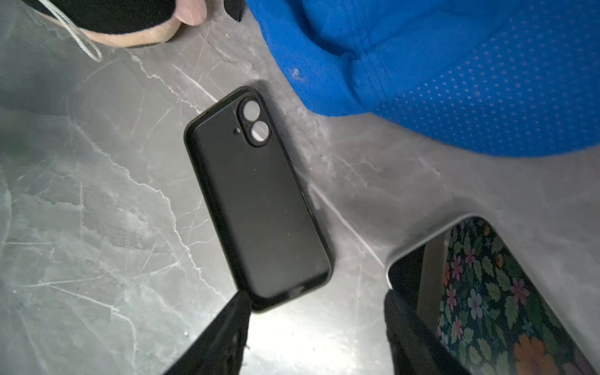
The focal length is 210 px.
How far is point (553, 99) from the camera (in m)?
0.11
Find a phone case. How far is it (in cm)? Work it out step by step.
Position in the image: (256, 201)
Opposite edges: (211, 106), (297, 296)
Size in pixels = sqrt((297 - 211)**2 + (296 - 106)**2) = 209 px
Actual size ~ 15.5 cm
Depth = focal length * actual size / size in pixels = 210 * 15.5 / 209 = 15.6 cm
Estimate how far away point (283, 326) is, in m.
0.15
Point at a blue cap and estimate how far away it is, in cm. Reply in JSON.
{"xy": [455, 81], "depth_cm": 12.0}
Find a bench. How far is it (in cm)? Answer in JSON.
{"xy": [97, 227], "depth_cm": 19.4}
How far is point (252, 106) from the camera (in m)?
0.17
